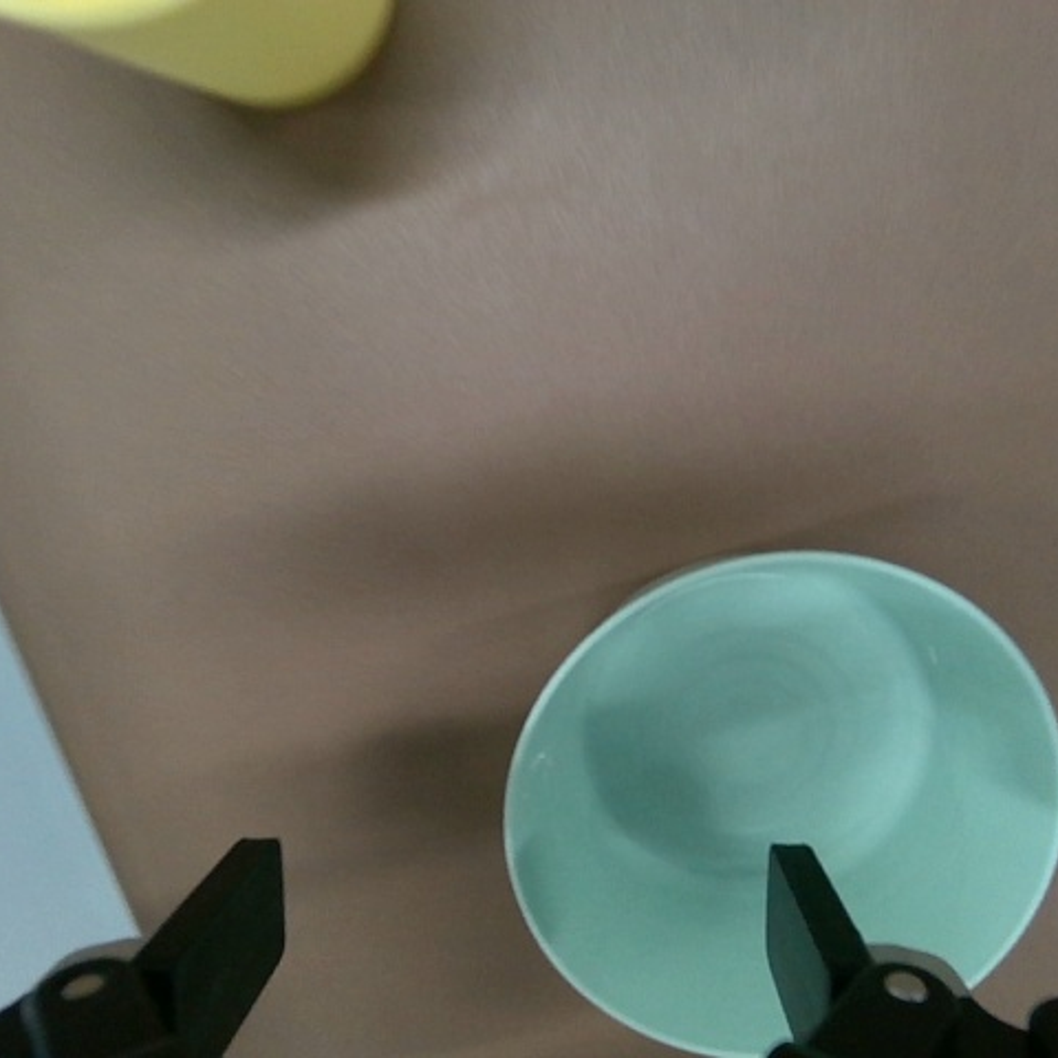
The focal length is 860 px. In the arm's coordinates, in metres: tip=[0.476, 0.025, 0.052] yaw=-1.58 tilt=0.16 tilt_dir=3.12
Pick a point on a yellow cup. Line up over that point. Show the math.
Yellow cup: pixel (263, 54)
Spot straight below the gripper: (537, 768)
Gap right in the image ≈ -0.039 m
Gap up in the image ≈ 0.145 m
Image right, in the arm's axes = (cos(yaw), sin(yaw)) = (cos(-1.58), sin(-1.58)) = (-0.009, -1.000)
Image up, in the arm's axes = (-sin(yaw), cos(yaw)) = (1.000, -0.009)
Move = gap right * image right + gap up * image up = -0.039 * (-0.009, -1.000) + 0.145 * (1.000, -0.009) = (0.145, 0.038) m
Target = tip + move = (0.476, 0.025) + (0.145, 0.038) = (0.621, 0.063) m
Length of the move = sqrt(0.145^2 + 0.038^2) = 0.150 m
Already lined up (within 0.02 m)? 0.150 >= 0.02, so no
